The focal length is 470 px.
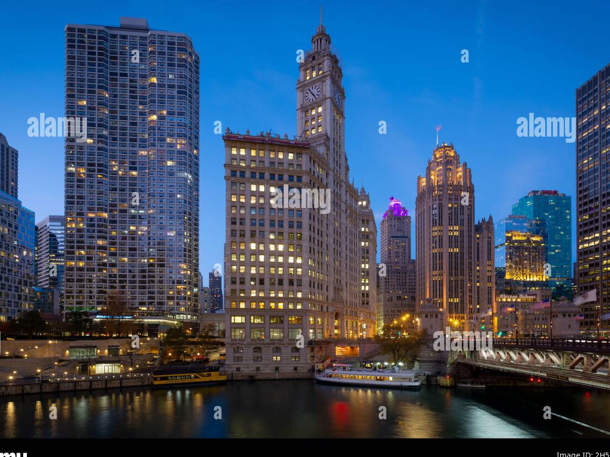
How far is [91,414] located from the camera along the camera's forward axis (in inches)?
2405

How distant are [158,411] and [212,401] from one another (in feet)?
31.5

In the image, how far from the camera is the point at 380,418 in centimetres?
5854

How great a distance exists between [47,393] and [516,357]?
75.1 m

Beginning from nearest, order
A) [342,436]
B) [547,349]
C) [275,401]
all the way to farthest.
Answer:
[342,436]
[547,349]
[275,401]

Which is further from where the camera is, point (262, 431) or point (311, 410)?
point (311, 410)

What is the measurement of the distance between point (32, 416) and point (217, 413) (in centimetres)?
2377

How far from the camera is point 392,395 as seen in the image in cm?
7781

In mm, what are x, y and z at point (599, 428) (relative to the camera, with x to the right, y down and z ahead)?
(34053, 23082, 55134)

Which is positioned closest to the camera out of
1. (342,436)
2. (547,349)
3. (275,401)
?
(342,436)

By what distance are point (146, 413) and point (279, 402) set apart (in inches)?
744

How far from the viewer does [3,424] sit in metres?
55.2

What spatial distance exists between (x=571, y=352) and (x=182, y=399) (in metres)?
54.2

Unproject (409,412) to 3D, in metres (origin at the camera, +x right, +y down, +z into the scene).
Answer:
(13.74, 24.23, 62.65)

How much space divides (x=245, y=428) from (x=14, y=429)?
25.9 m

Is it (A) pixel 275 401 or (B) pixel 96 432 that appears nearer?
(B) pixel 96 432

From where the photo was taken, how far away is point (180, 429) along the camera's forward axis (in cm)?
5239

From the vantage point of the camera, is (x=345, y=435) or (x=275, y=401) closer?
(x=345, y=435)

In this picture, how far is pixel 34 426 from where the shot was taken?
54241mm

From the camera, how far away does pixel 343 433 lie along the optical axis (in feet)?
167

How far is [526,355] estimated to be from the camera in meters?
68.1

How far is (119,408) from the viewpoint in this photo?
212 feet

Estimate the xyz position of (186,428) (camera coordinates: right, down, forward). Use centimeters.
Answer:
(-1316, 2220, 5277)
